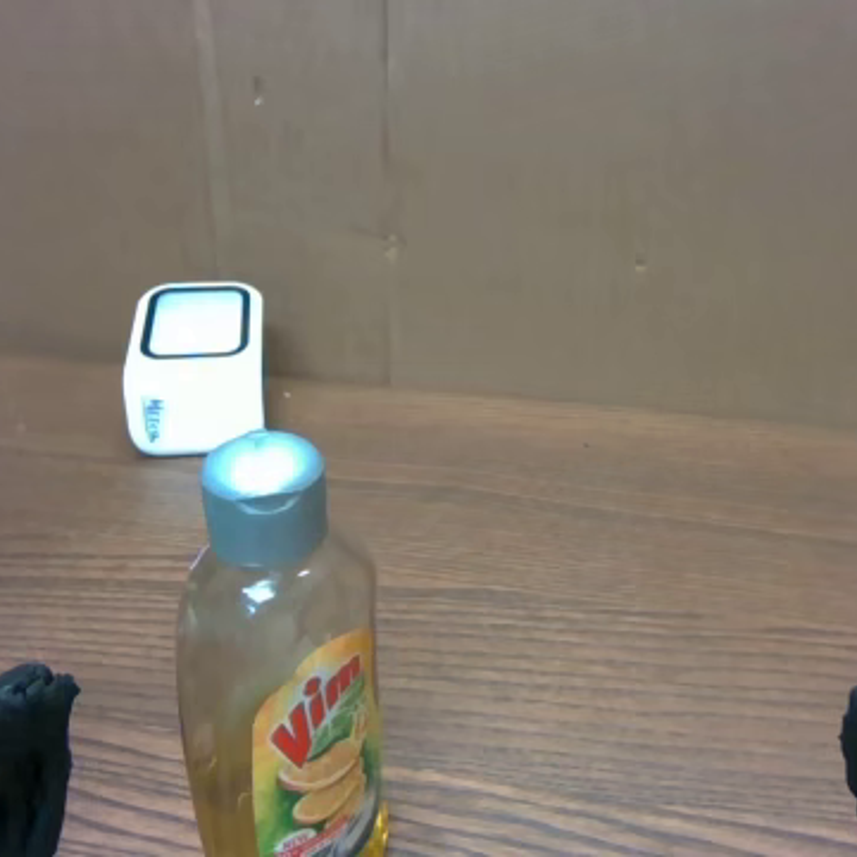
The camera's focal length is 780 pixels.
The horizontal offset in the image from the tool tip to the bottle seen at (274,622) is 52 millimeters left.
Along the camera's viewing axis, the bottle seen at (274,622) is 197 millimeters out.
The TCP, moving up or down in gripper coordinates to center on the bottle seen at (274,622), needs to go 57 millimeters down.
